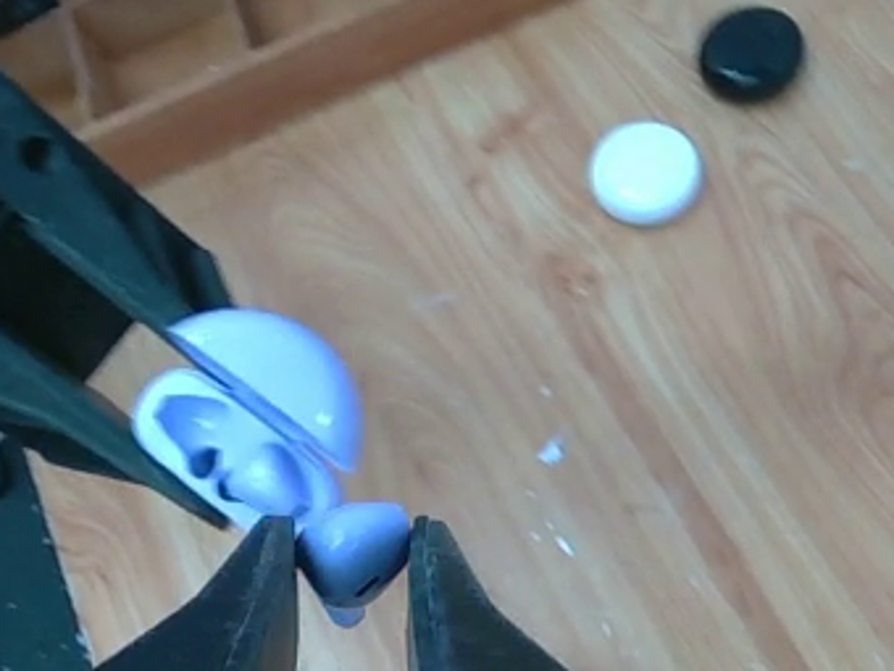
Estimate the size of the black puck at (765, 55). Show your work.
Real size ≈ 4.6 cm
Edge pixels: (700, 55), (803, 55)
Size in pixels = 803 − 700 = 103 px
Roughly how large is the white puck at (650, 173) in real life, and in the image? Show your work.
Real size ≈ 5.0 cm
Edge pixels: (590, 173), (703, 173)
Size in pixels = 703 − 590 = 113 px
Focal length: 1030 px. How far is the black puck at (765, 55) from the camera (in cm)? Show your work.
Depth = focal length × real size ÷ size in pixels = 1030 × 4.6 ÷ 103 = 46.0 cm
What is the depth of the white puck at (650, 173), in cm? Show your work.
Depth = focal length × real size ÷ size in pixels = 1030 × 5.0 ÷ 113 = 45.6 cm
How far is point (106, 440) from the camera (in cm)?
22.2
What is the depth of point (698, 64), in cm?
49.2
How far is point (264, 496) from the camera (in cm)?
20.3
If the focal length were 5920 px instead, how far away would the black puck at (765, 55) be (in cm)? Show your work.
Depth = focal length × real size ÷ size in pixels = 5920 × 4.6 ÷ 103 = 264.4 cm
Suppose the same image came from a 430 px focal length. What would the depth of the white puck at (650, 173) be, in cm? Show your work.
Depth = focal length × real size ÷ size in pixels = 430 × 5.0 ÷ 113 = 19.0 cm
